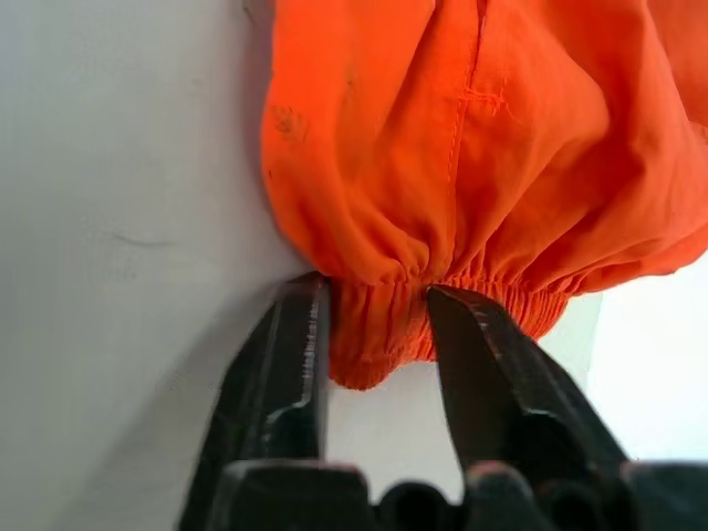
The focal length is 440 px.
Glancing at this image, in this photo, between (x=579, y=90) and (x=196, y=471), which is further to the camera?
(x=579, y=90)

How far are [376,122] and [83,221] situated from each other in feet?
0.183

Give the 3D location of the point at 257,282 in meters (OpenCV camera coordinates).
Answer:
(-0.020, 0.004, 0.096)

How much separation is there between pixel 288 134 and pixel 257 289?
0.037 meters

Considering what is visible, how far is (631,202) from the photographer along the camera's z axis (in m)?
0.107

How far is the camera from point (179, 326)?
0.279 feet

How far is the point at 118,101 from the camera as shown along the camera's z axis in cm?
7.0

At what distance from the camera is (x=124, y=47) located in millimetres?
70

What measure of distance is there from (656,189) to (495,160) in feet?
0.153

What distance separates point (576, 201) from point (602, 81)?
0.029 m

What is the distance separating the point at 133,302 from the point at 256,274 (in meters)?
0.025

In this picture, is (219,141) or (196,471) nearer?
(196,471)

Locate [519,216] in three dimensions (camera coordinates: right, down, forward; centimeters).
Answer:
(4.2, -1.1, 10.7)

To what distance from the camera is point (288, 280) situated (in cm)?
9.7

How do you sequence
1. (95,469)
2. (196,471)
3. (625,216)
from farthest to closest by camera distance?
1. (625,216)
2. (95,469)
3. (196,471)

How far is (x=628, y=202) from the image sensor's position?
0.107m

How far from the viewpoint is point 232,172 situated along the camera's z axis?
0.084m

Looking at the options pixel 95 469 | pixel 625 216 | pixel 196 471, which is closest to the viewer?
pixel 196 471

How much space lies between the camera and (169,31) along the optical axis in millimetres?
73

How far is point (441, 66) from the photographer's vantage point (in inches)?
3.50

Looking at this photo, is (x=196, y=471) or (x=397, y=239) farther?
(x=397, y=239)

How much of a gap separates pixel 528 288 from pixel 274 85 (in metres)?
0.085

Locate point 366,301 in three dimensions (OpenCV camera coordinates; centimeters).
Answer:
(0.4, 0.8, 9.4)
